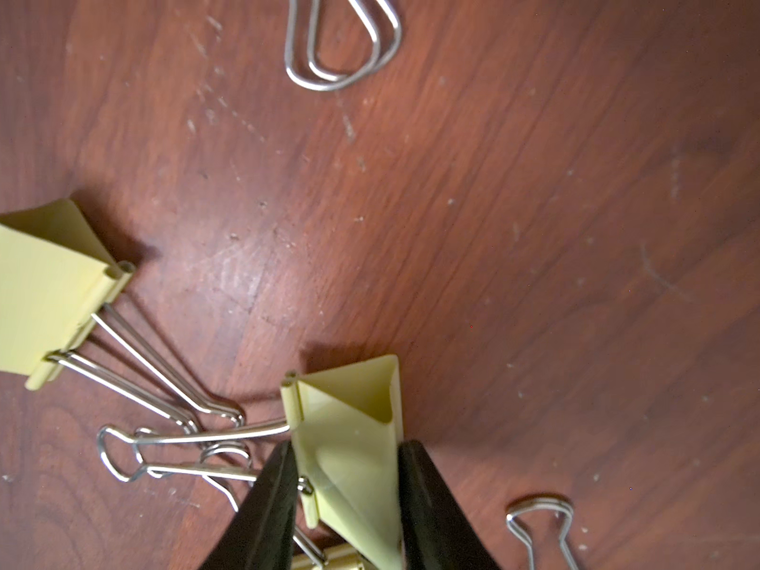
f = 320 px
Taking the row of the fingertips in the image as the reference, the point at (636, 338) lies above it.
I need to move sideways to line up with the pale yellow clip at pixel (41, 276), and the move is 7.6 centimetres left.
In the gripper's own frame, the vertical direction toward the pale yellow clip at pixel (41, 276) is up.
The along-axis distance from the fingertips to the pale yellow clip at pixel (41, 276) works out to 0.6 centimetres.
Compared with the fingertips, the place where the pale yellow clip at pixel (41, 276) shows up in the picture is higher.
